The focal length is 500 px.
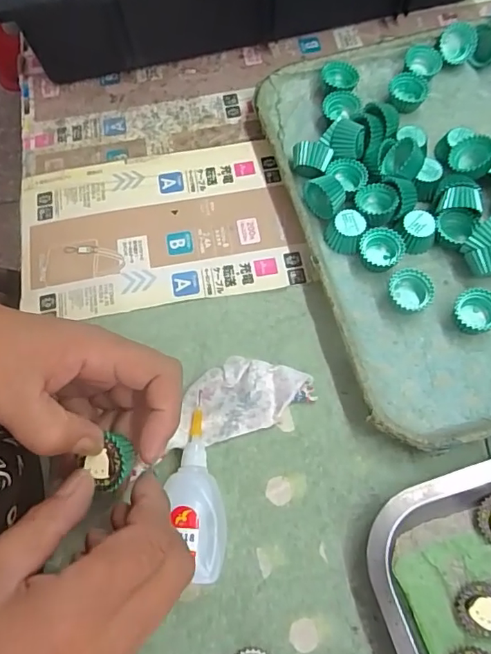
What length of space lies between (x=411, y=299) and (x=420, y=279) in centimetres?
1.5

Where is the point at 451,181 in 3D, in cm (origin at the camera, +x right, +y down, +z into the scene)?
(15.3, -10.8, 37.0)

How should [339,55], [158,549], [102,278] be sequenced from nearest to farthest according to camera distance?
[158,549] → [102,278] → [339,55]

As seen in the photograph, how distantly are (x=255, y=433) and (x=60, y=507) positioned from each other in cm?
13.2

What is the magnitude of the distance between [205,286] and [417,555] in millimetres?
228

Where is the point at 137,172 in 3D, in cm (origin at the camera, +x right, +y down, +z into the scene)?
(-9.1, -13.0, 41.9)

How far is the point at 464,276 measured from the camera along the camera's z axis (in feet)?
1.21

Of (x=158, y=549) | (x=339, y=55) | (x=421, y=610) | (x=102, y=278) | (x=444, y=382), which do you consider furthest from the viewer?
(x=339, y=55)

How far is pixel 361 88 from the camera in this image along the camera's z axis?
443 millimetres

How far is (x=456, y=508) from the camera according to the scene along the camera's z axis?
1.004ft

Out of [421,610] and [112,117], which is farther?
[112,117]

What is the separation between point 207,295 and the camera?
37.3cm

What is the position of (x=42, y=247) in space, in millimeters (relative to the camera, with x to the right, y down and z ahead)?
(-161, -63, 395)

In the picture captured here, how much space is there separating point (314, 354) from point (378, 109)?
20.7 centimetres

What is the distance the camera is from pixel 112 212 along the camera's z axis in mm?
405

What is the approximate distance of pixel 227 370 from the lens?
0.34 metres

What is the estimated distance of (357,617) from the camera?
0.29 metres

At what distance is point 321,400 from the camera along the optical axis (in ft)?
1.12

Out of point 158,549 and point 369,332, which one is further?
point 369,332

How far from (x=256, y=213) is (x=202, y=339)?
11.5 cm

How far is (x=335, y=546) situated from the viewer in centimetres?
30.7

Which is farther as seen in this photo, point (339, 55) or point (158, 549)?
point (339, 55)

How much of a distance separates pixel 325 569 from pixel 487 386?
0.527 ft
